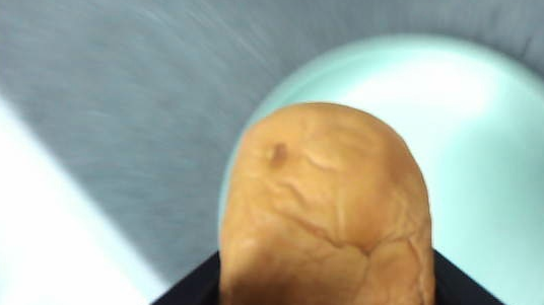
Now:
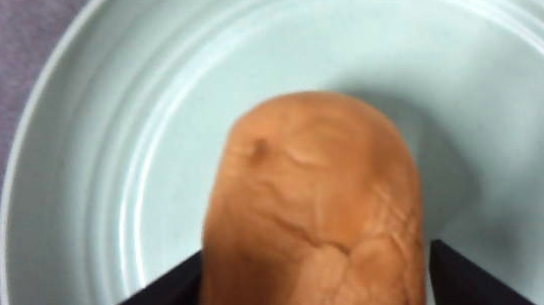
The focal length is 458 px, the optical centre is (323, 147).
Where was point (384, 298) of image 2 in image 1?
moved
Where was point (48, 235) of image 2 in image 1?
hidden
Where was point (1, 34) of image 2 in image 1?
[221, 60]
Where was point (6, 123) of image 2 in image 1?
[216, 112]
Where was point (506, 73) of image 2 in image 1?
[506, 147]
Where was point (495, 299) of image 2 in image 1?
on the gripper
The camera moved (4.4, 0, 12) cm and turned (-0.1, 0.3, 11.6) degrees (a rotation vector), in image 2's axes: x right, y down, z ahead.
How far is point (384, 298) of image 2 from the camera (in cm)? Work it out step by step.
In image 1: it moved, so can't triangulate
Depth by eye ~ 8.4 cm
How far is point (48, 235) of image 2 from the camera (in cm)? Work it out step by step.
In image 1: hidden, so can't triangulate
Depth by eye ~ 14.2 cm
